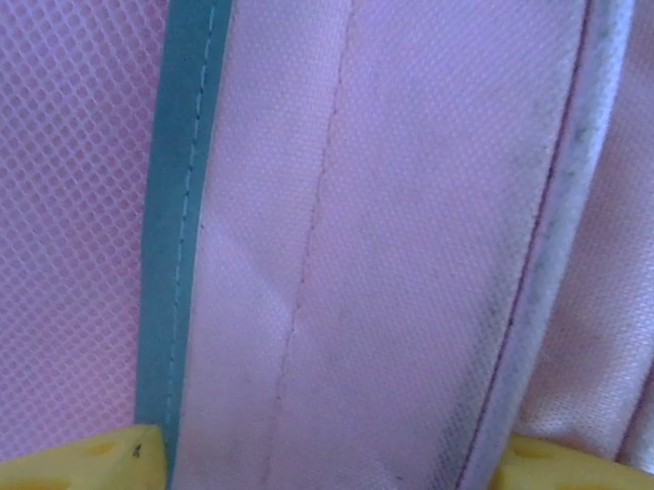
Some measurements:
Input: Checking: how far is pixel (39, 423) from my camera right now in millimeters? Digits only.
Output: 92
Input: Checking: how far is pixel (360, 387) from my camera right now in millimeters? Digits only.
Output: 84
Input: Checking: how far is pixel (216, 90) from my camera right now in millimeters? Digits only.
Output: 79
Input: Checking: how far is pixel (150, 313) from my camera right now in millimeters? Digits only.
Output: 86
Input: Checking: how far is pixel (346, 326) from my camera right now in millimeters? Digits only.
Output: 83
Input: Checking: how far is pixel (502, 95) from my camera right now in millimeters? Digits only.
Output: 74
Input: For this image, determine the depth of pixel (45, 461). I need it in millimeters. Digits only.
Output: 71
